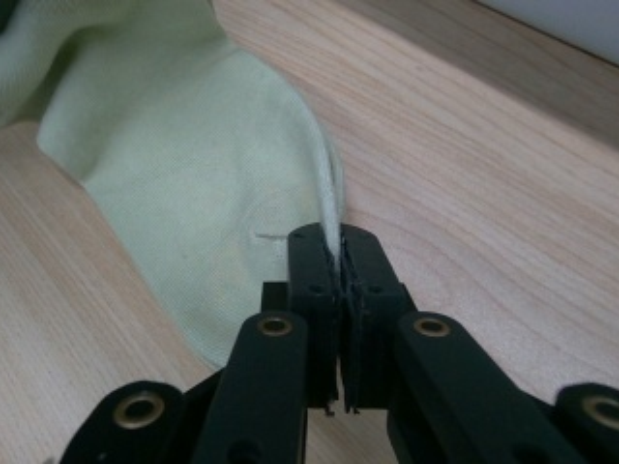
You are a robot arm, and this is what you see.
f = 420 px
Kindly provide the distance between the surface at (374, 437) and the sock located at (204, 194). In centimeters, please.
8 cm
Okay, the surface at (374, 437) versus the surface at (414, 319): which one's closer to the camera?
the surface at (414, 319)
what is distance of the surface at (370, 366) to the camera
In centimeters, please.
7 cm
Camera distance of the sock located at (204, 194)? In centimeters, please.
13 cm
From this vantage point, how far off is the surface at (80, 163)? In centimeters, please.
14 cm
